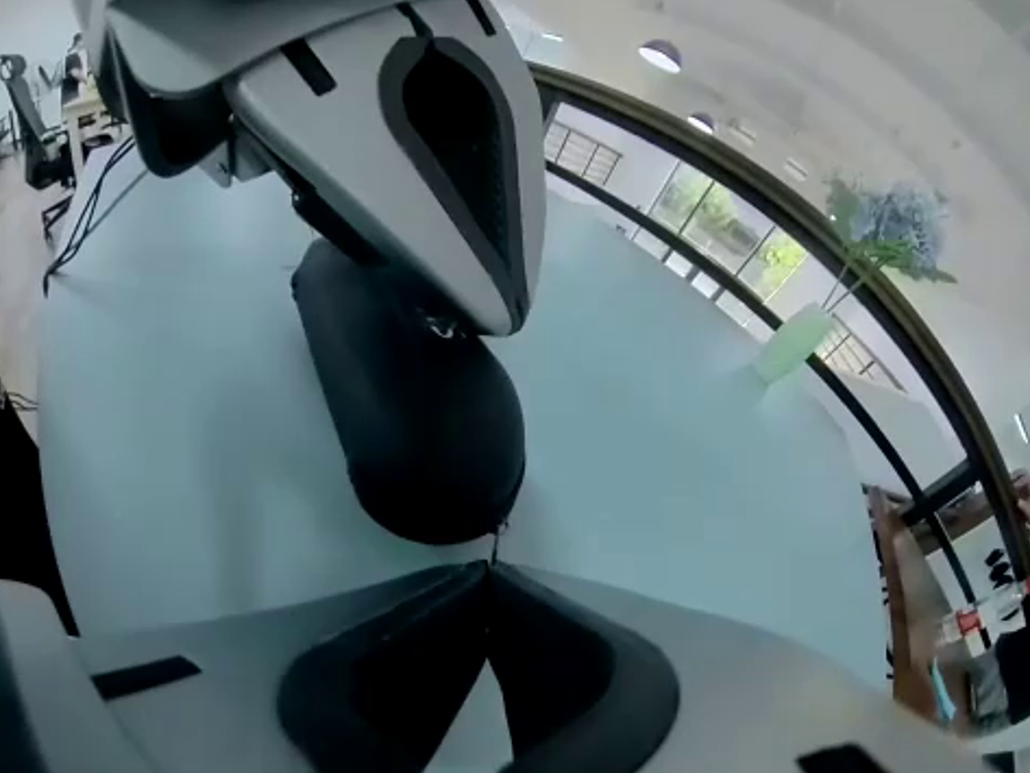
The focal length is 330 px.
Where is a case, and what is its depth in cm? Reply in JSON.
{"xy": [412, 399], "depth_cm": 9.7}
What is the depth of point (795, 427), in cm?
33.1
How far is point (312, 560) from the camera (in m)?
0.099
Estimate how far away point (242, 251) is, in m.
0.190
